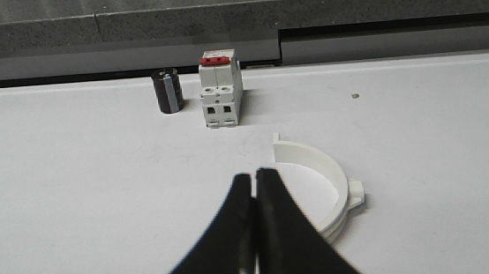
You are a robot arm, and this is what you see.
The dark cylinder appears at a camera distance of 48.7 centimetres.
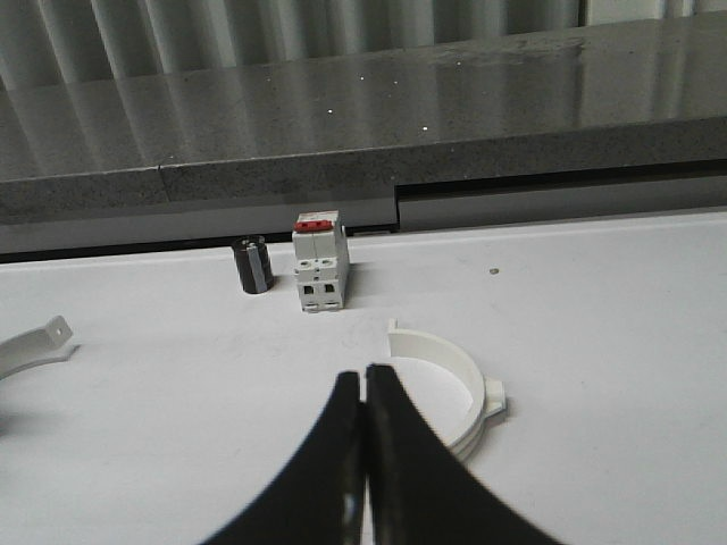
The dark cylinder appears at a camera distance of 48.5 centimetres.
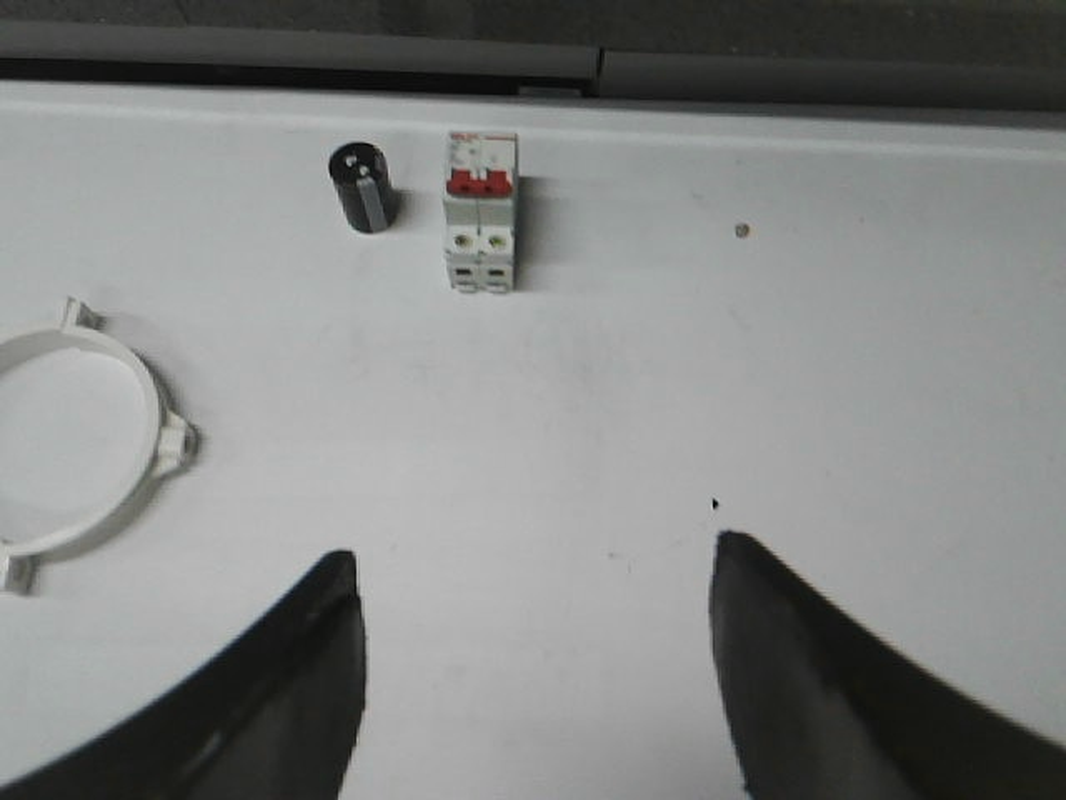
The dark cylinder appears at a camera distance of 43.0 centimetres.
